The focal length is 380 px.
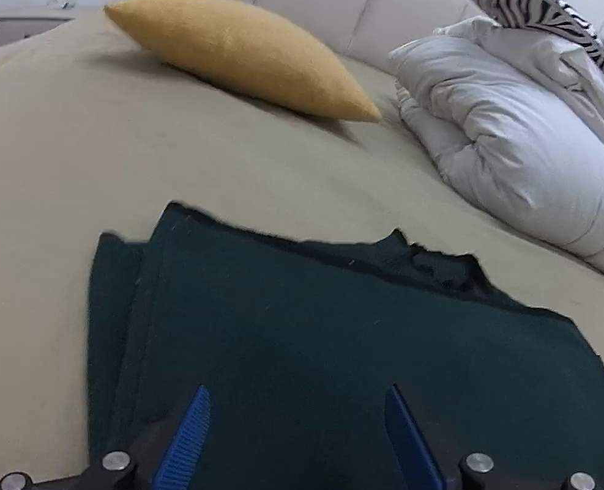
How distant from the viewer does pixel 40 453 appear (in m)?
0.10

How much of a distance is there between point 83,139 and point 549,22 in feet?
2.34

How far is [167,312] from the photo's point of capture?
167 millimetres

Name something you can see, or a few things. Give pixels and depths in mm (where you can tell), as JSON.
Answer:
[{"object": "bunched white duvet", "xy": [527, 136], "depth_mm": 471}, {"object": "zebra-print pillow", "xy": [540, 8]}, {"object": "dark teal garment", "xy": [325, 356], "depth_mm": 190}, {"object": "yellow cushion", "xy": [246, 50], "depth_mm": 462}]

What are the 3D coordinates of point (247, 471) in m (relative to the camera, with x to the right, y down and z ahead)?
(-0.021, 0.087, 0.125)

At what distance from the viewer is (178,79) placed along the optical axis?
0.49 m

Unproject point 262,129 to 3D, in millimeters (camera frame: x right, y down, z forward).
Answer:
(-46, -139, 432)

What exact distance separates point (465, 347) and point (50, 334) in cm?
25.9

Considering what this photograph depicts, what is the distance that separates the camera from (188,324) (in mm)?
167

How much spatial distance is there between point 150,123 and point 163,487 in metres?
0.35

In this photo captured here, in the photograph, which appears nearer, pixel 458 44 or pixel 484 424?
pixel 484 424

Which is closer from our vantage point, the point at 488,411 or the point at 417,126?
the point at 488,411

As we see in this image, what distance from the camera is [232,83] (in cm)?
49.7

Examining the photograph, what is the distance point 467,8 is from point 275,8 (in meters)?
0.89

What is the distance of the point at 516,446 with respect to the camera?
186 mm

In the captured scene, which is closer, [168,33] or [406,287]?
[406,287]

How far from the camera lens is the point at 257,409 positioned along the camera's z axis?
150 mm

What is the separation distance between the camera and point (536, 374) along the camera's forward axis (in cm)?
25.5
